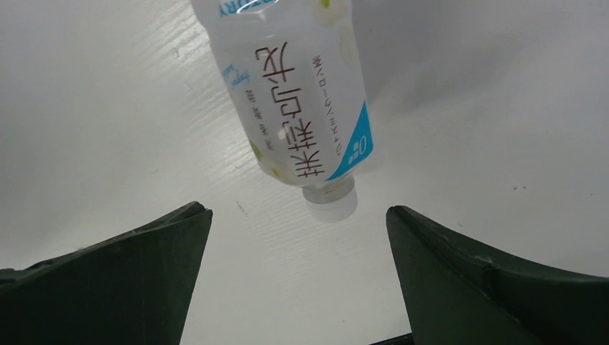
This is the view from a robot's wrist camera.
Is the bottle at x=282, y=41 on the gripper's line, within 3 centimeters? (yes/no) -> No
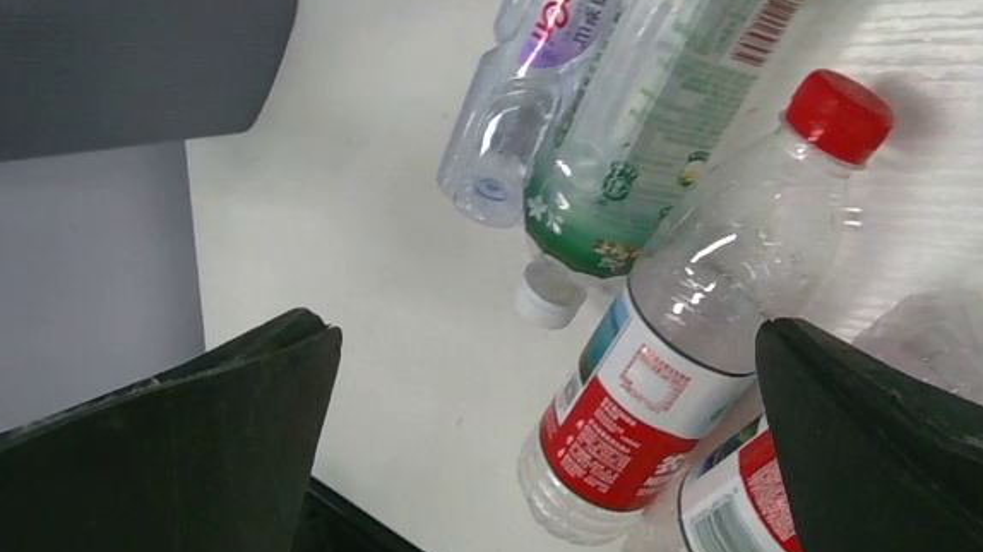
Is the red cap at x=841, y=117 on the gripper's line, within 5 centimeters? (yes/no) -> No
